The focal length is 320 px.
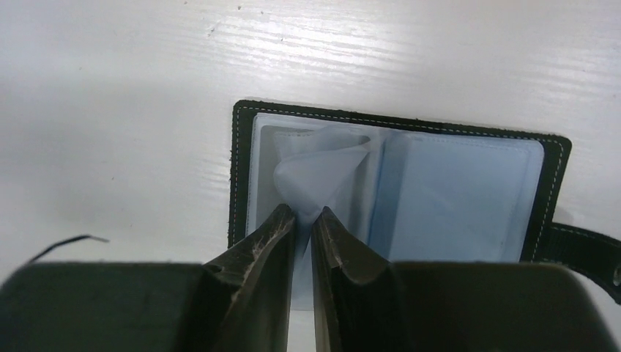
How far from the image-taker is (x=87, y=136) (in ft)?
0.595

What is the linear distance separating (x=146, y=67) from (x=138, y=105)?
0.069 ft

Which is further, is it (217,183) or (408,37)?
(217,183)

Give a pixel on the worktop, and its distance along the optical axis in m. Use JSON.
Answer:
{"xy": [110, 88], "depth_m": 0.173}

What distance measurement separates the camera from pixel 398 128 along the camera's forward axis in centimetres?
15.4

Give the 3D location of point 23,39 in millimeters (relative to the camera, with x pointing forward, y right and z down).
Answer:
(174, -159, -75)

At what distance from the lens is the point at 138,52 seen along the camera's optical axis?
0.545 ft

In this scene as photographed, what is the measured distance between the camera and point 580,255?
5.76 inches

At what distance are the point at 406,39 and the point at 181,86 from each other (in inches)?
4.56

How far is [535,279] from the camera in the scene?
0.108 ft

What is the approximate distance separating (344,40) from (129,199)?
151mm

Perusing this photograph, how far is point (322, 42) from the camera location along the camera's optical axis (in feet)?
0.498

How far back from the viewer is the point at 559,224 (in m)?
0.151

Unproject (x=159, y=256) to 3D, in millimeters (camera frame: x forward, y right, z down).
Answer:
(192, -91, 50)

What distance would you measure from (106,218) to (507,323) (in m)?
0.216

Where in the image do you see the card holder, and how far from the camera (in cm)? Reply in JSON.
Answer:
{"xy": [454, 184], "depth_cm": 15.1}

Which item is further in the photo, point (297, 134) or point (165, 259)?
point (165, 259)

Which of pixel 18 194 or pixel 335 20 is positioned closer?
pixel 335 20

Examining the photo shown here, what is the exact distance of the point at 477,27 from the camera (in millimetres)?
141
